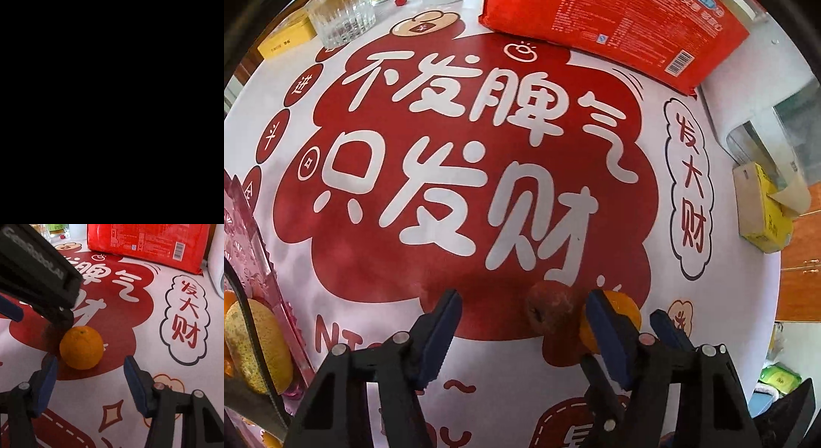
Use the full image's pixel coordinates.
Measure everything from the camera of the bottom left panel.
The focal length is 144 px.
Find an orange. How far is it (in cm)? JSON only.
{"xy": [81, 346], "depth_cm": 11.5}
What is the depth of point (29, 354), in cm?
14.7
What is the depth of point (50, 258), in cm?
6.2
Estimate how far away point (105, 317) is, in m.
0.181
